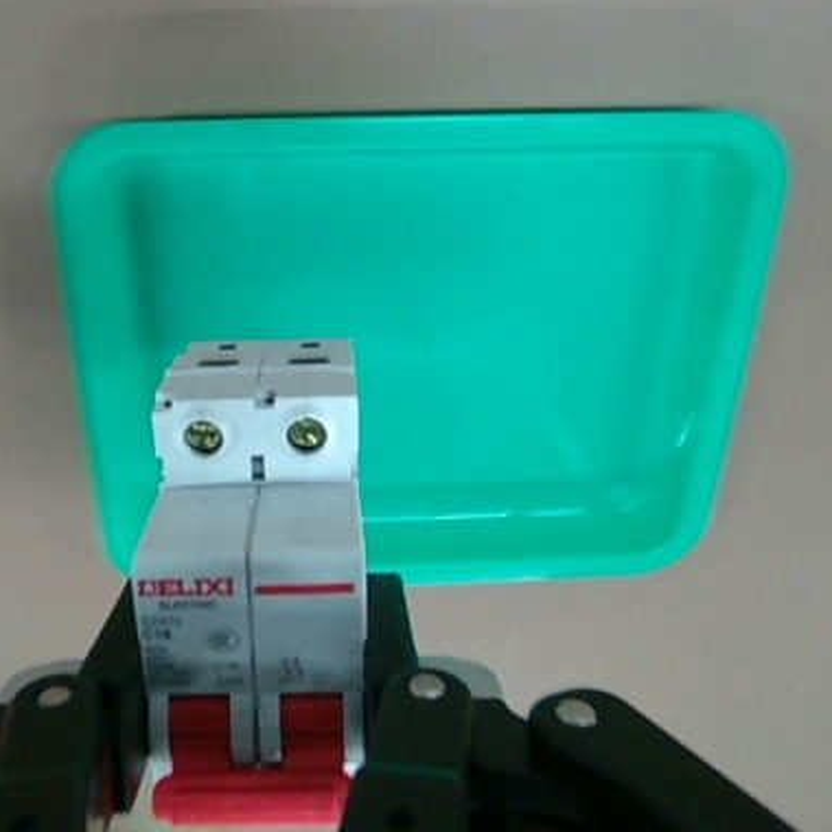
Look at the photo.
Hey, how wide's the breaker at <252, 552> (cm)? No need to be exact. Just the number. 4
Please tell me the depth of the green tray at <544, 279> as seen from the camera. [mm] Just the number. 426
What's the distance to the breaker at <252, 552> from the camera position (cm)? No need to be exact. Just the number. 13
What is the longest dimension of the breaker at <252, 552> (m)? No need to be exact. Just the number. 0.08
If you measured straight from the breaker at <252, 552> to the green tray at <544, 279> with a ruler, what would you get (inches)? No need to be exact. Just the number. 13
